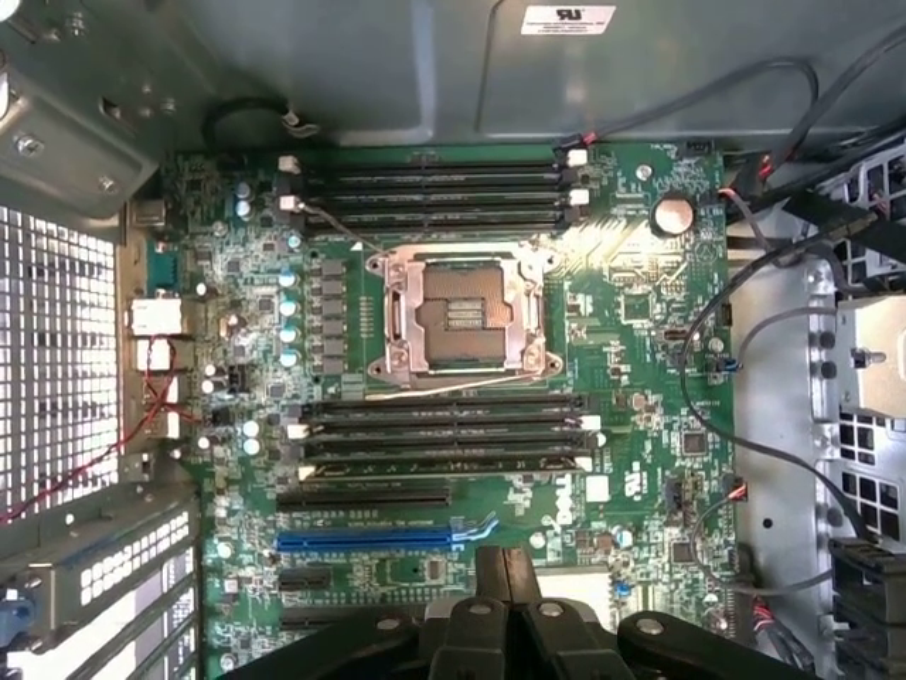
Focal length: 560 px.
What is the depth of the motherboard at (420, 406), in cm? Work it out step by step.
True span ≈ 27.0 cm
Endpoints: (161, 417), (680, 396)
Span in the image = √((680 - 161)² + (417 - 396)²) = 519 px
Distance from the camera = focal length × true span / span in the image = 560 × 27.0 / 519 = 29.1 cm
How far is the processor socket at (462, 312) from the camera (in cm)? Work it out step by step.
True span ≈ 8.3 cm
Endpoints: (385, 318), (543, 307)
Span in the image = √((543 - 385)² + (318 - 307)²) = 158 px
Distance from the camera = focal length × true span / span in the image = 560 × 8.3 / 158 = 29.4 cm
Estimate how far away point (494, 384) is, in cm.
29.5
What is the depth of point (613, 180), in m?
0.300
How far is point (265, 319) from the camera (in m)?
0.296
